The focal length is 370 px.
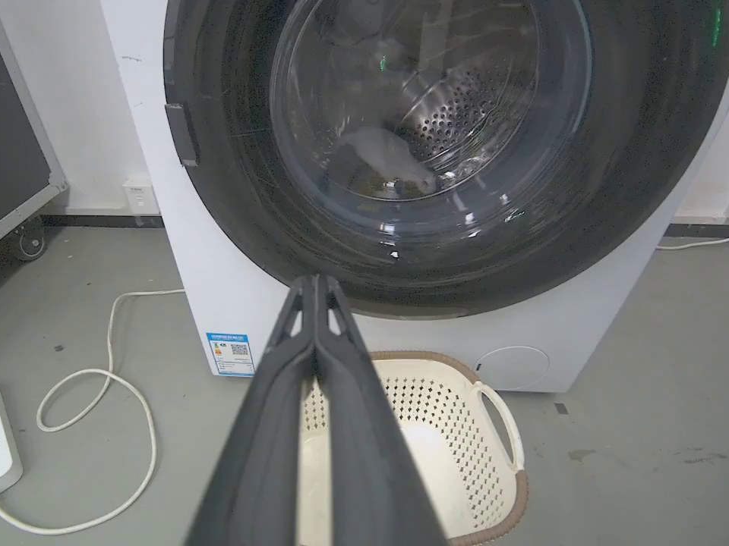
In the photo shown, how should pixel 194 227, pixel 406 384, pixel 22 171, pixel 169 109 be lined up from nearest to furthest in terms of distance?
1. pixel 169 109
2. pixel 194 227
3. pixel 406 384
4. pixel 22 171

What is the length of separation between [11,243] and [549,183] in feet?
4.141

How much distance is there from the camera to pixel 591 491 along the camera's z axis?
0.563m

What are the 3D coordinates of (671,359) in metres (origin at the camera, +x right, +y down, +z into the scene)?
(0.587, 0.165, 0.758)

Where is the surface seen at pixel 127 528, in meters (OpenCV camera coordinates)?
(-0.327, 0.356, 0.472)

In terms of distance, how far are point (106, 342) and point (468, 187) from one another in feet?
2.512

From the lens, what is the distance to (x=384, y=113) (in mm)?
410

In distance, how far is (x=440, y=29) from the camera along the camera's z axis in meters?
0.355

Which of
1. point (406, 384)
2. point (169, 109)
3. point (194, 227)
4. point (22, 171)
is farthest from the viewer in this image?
point (22, 171)

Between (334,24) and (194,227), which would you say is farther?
(194,227)

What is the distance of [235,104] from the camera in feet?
1.141

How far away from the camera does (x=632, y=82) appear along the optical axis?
0.330 metres

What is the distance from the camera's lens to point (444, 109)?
40.8 cm

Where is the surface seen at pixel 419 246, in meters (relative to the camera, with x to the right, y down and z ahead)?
(0.064, -0.032, 0.451)

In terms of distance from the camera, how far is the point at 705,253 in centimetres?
103.9

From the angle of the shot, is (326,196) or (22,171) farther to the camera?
(22,171)

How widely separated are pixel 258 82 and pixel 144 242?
0.877 m

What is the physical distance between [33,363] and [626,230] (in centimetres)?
100.7

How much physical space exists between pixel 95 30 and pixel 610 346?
1.328m

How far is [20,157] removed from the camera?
832 millimetres

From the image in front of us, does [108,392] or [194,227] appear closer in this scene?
[194,227]

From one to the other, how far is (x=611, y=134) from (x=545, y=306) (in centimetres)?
24.5

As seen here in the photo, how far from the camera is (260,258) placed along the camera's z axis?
438mm
